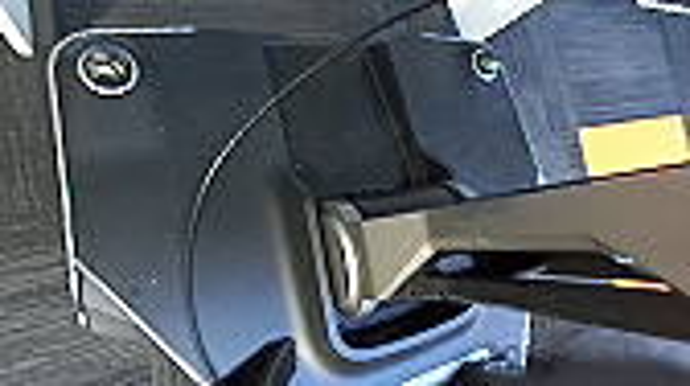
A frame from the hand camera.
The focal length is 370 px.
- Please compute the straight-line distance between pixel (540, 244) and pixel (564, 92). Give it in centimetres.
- 116.7 cm
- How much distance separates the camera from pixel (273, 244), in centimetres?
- 41.2 cm
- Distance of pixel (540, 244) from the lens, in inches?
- 7.8 in
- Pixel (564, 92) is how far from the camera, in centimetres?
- 113.7 cm
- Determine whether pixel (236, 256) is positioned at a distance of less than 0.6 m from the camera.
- Yes
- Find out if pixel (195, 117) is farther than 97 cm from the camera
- No
